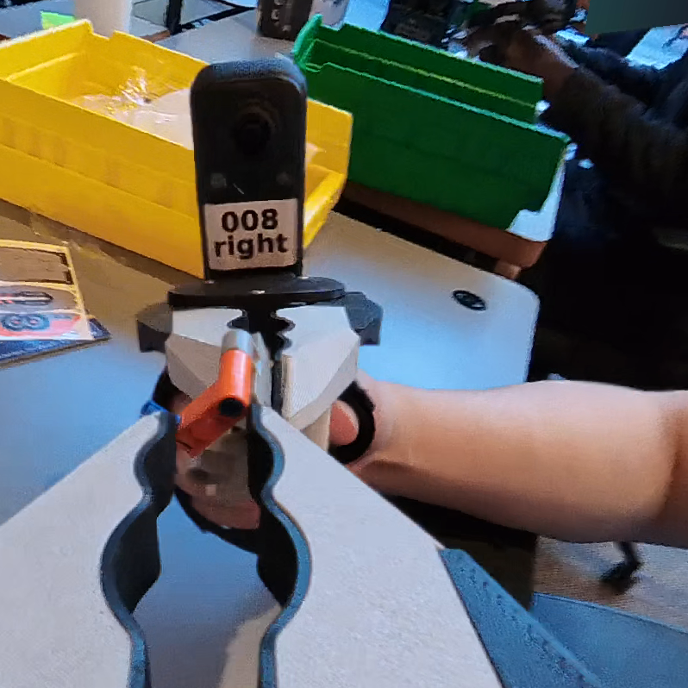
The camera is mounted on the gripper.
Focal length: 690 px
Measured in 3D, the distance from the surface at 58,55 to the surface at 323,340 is 598 mm.
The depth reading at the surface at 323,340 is 214 mm.
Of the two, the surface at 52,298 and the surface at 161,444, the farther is the surface at 52,298.
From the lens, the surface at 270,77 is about 283 mm away.
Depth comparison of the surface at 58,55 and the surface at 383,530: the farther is the surface at 58,55.
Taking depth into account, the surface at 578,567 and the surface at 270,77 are 1467 mm apart.
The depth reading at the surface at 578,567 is 1525 mm.
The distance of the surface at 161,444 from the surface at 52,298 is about 429 mm.
